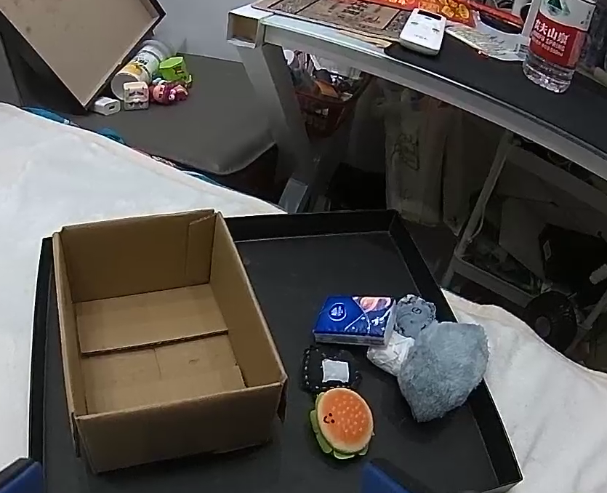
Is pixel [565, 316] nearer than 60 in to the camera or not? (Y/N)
Y
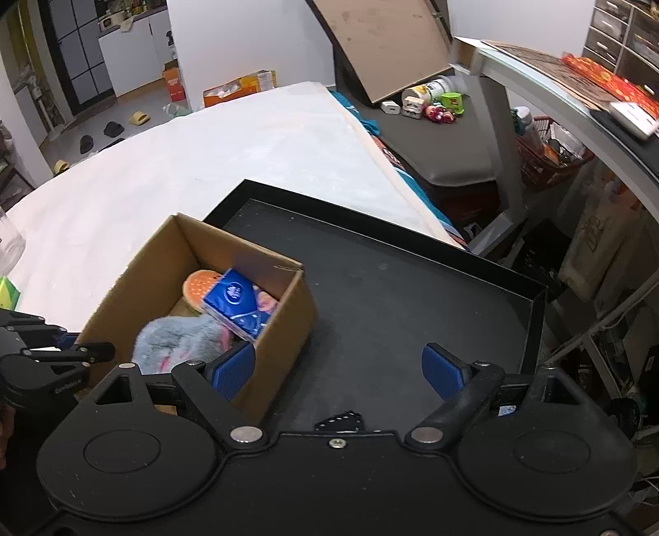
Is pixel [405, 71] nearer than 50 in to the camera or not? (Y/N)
Y
